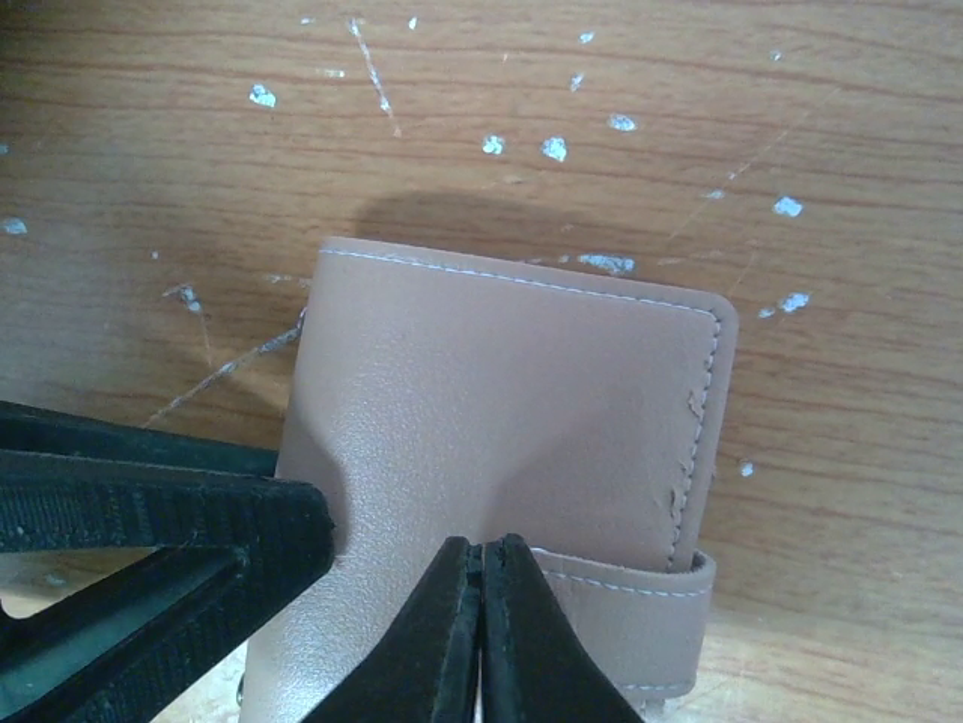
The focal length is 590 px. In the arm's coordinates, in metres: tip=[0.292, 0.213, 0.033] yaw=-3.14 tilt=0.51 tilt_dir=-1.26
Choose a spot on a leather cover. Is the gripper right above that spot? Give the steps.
Leather cover: pixel (479, 399)
Going straight down, the gripper lands at: (510, 519)
Offset right in the image ~ -0.002 m
Offset up in the image ~ 0.026 m
Image right, in the arm's axes = (cos(yaw), sin(yaw)) = (cos(-3.14), sin(-3.14)) = (-1.000, -0.002)
Image up, in the arm's axes = (-sin(yaw), cos(yaw)) = (0.002, -1.000)
Move = offset right * image right + offset up * image up = -0.002 * (-1.000, -0.002) + 0.026 * (0.002, -1.000) = (0.002, -0.026) m
Goal = tip + move = (0.292, 0.213) + (0.002, -0.026) = (0.294, 0.187) m
Distance to move = sqrt(0.002**2 + (-0.026)**2) = 0.026 m
Lined up (within 0.02 m)? 0.026 >= 0.02, so no
